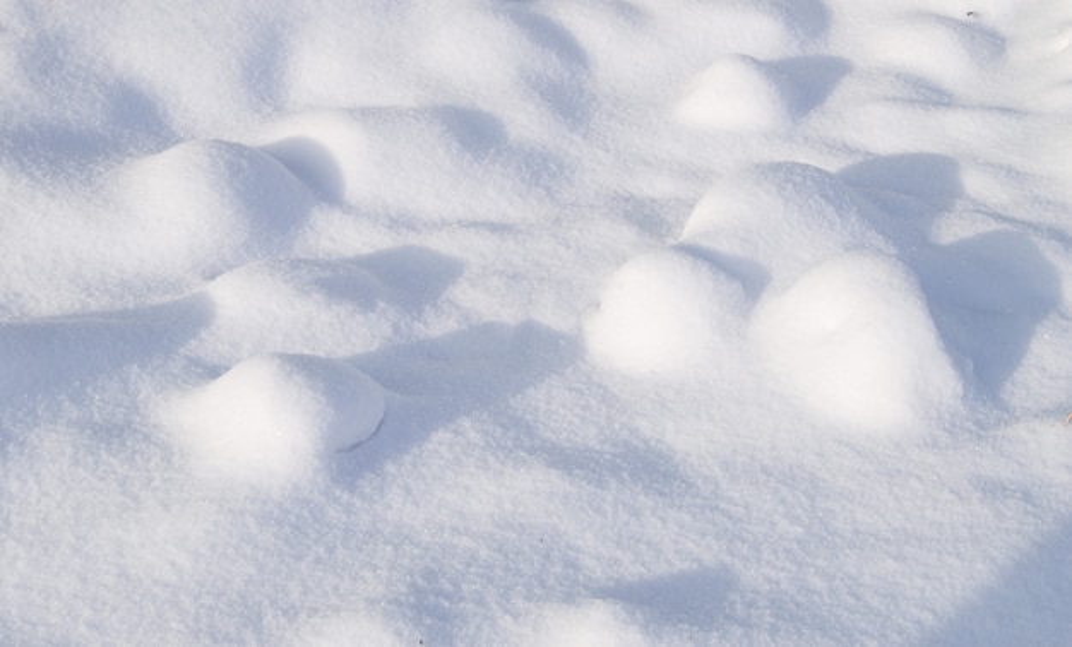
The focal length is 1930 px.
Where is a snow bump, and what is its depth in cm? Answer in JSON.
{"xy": [274, 418], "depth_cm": 249.3}
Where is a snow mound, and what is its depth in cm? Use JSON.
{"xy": [404, 158], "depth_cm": 304.1}
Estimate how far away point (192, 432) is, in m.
2.547
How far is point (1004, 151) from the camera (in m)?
3.185
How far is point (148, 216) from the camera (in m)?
2.852
